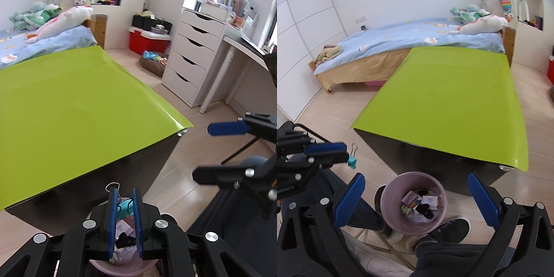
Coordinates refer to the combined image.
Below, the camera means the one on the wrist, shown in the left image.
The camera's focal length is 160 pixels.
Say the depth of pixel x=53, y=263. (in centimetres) Its depth is about 5.3 centimetres.
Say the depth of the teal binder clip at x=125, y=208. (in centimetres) Its depth is about 12.5 centimetres.
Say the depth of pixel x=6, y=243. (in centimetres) Its depth is about 35.5 centimetres.
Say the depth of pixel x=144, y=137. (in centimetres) Its depth is about 31.6 centimetres.
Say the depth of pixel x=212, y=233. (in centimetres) Its depth is about 6.5 centimetres.
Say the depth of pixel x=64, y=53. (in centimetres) Its depth is about 54.4 centimetres.
